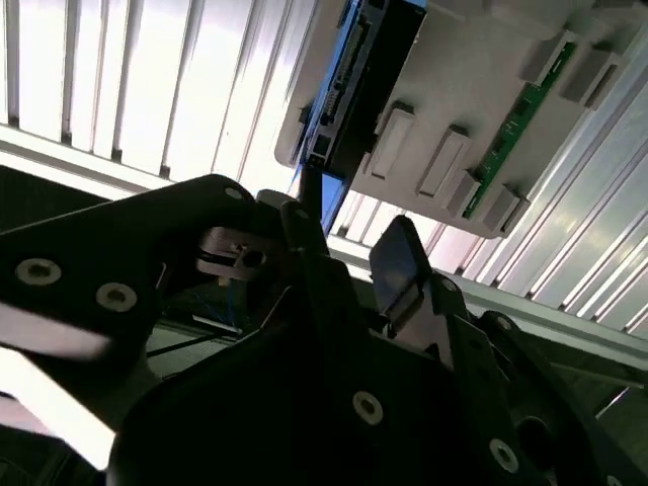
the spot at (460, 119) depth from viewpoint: 12 in
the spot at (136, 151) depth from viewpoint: 13 in
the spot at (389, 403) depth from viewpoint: 3 in
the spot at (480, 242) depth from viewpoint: 14 in
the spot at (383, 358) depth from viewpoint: 3 in
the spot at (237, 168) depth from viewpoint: 13 in
